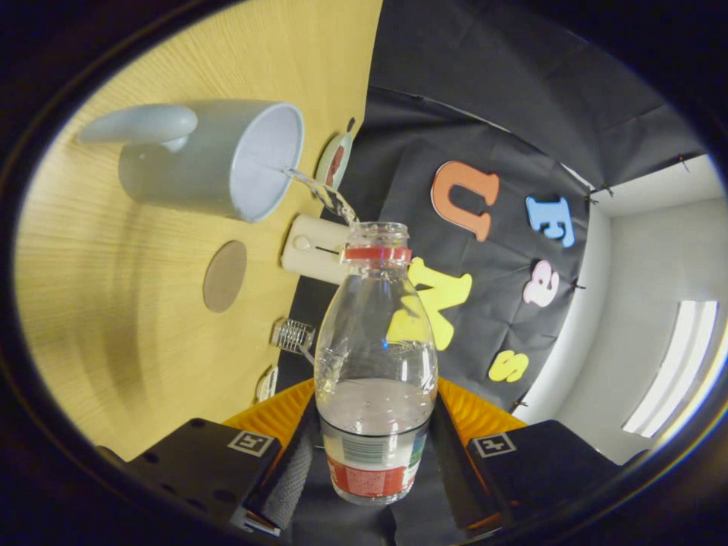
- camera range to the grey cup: 7.9 centimetres
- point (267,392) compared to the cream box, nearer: the cream box
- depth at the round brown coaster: 26.7 centimetres
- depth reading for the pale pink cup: not found
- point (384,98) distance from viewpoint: 75.3 centimetres
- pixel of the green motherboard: not in frame
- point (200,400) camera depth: 23.8 centimetres
